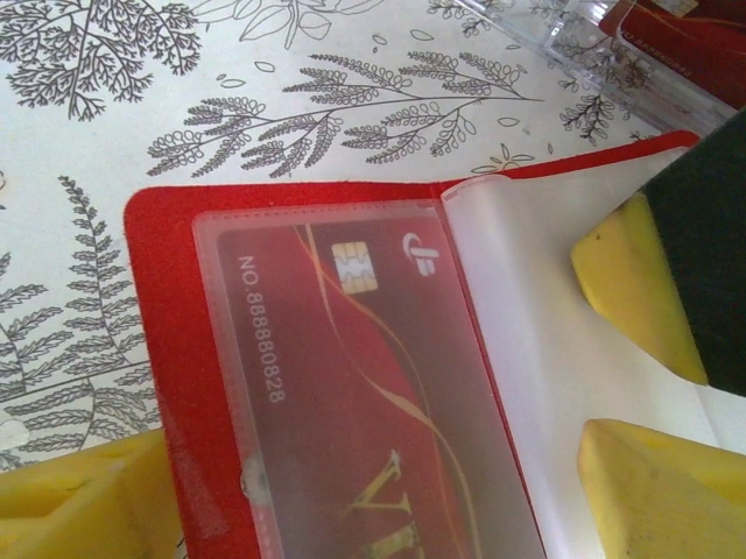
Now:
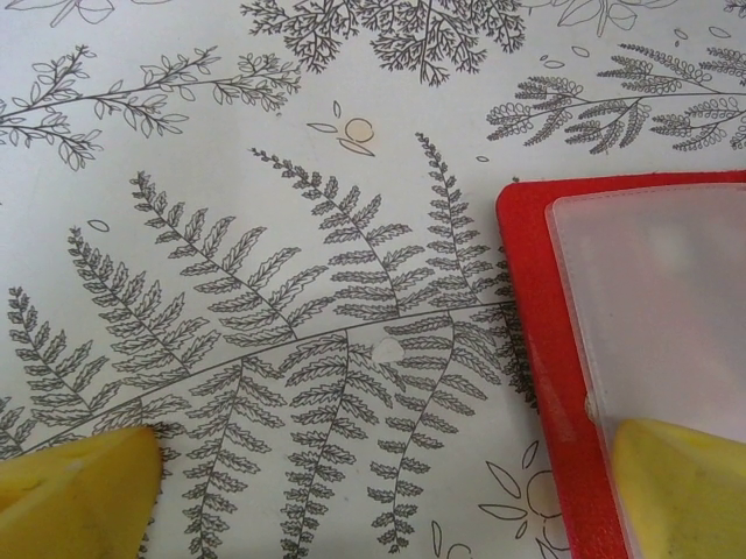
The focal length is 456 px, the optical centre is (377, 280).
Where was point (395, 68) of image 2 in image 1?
[38, 104]
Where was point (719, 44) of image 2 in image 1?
[421, 48]
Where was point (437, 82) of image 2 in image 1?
[90, 115]
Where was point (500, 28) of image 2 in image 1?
[171, 48]
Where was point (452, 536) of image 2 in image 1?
out of view
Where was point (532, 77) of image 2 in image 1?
[205, 100]
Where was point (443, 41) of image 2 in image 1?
[100, 68]
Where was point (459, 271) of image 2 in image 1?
[105, 330]
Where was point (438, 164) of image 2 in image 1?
[85, 210]
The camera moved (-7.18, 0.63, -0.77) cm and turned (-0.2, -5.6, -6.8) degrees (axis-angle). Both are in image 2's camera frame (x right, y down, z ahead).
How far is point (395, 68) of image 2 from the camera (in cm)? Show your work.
Match in image 1: (38, 104)
Lens distortion: small
With the camera's turn undone = (38, 104) rotated by (0.2, 5.6, 6.8) degrees = (123, 79)
Disparity in x = 123 - 395 = -272 px
Pixels from centre = 123 - 377 = -254 px
Depth = (focal length × move right - pixels from centre × move ahead) / disparity = (456 × (-7.18) - (-254) × (-0.77)) / (-272) = (-3274.08 - 195.58) / (-272) = -3469.66 / (-272) = 12.8 cm
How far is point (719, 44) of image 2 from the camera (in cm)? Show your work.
Match in image 1: (421, 48)
Lens distortion: small
With the camera's turn undone = (421, 48) rotated by (0.2, 5.6, 6.8) degrees = (495, 52)
Disparity in x = 495 - 719 = -224 px
Pixels from centre = 495 - 377 = 118 px
Depth = (focal length × move right - pixels from centre × move ahead) / disparity = (456 × (-7.18) - 118 × (-0.77)) / (-224) = (-3274.08 - (-90.86)) / (-224) = -3183.22 / (-224) = 14.2 cm
